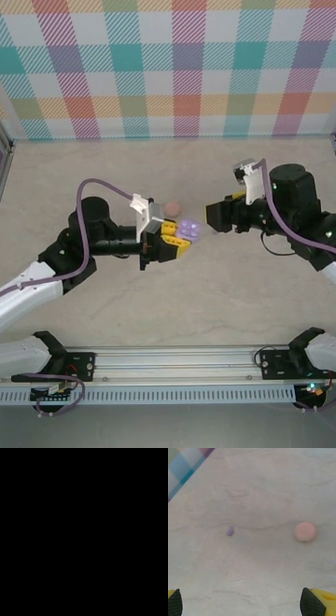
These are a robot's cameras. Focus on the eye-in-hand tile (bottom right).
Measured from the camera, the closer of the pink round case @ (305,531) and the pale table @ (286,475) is the pink round case.
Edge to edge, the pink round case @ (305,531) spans 2.0 in.
